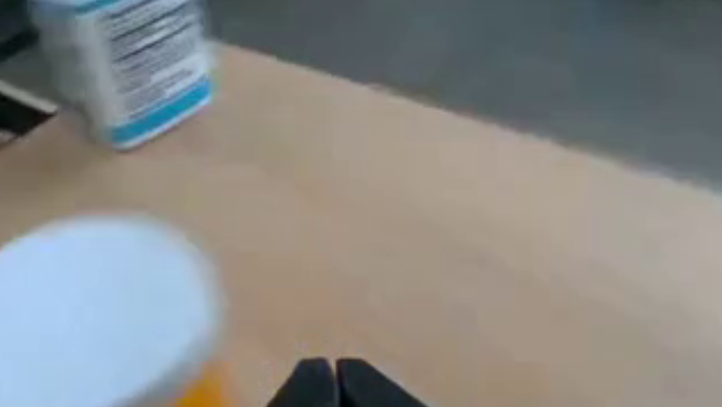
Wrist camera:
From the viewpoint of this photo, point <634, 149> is 180.6 centimetres away.
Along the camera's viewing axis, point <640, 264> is 19.7 centimetres out.
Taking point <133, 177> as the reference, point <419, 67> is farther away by 188.8 centimetres.
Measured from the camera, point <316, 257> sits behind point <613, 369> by 3.5 centimetres.
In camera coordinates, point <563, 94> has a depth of 199.6 centimetres.
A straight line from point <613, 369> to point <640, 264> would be 3.6 centimetres long.
